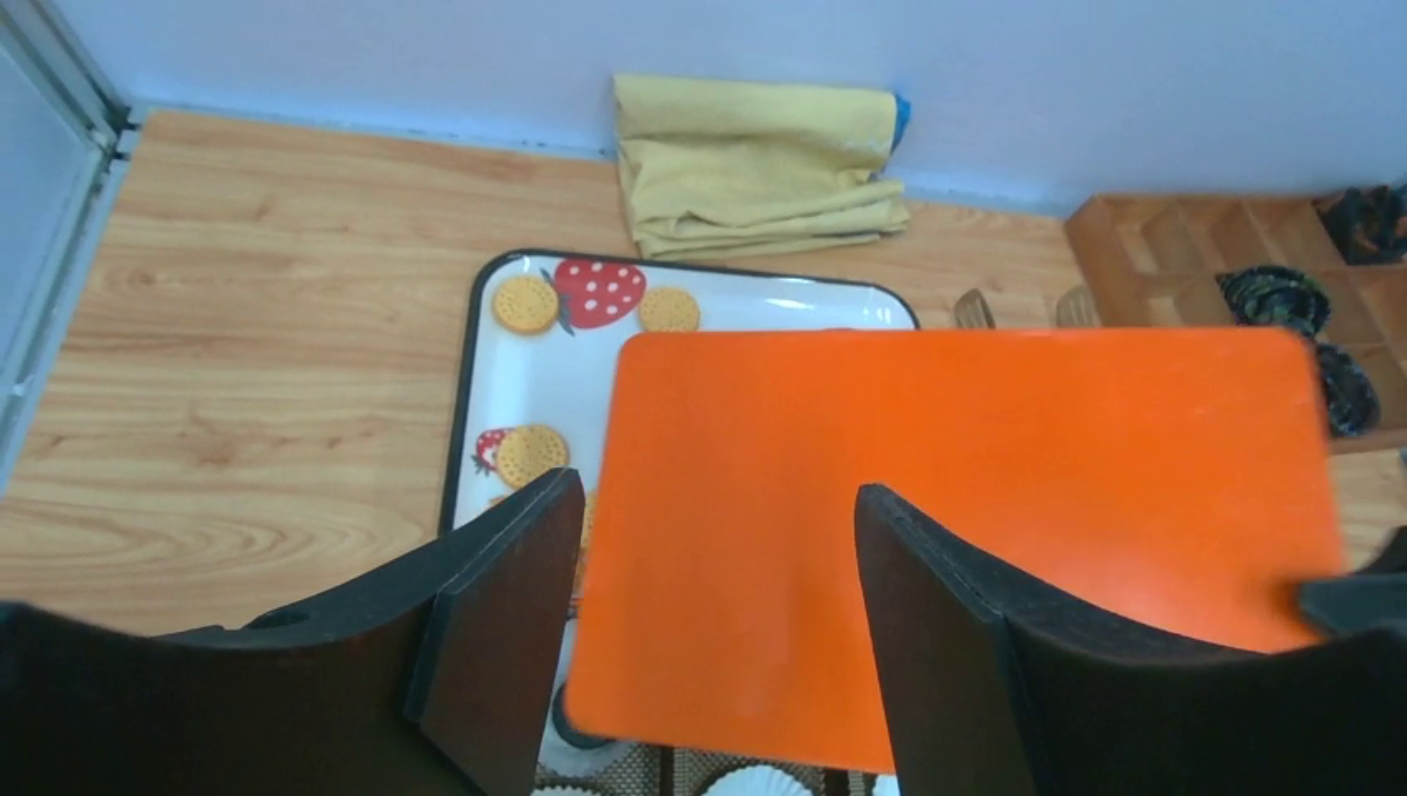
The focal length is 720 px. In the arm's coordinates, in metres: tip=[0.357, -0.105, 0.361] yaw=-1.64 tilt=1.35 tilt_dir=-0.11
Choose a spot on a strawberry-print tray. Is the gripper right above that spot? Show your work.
Strawberry-print tray: at (500, 375)
Where the gripper would land: (634, 632)
Offset right in the picture ≈ -0.097 m
Offset up in the picture ≈ 0.199 m
Picture right, in the arm's axes = (cos(yaw), sin(yaw)) = (cos(-1.64), sin(-1.64)) = (-0.069, -0.998)
Picture up, in the arm's axes = (-sin(yaw), cos(yaw)) = (0.998, -0.069)
Move = offset right · picture right + offset up · picture up = -0.097 · (-0.069, -0.998) + 0.199 · (0.998, -0.069) = (0.205, 0.083) m
Target = tip + move = (0.357, -0.105) + (0.205, 0.083) = (0.562, -0.022) m
Distance to move = √(0.205² + 0.083²) = 0.221 m
Lined up (within 0.02 m)? 0.221 ≥ 0.02, so no
